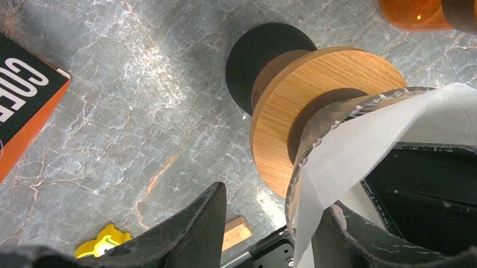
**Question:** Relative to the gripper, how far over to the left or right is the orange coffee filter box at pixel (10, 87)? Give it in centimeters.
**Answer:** 17 centimeters left.

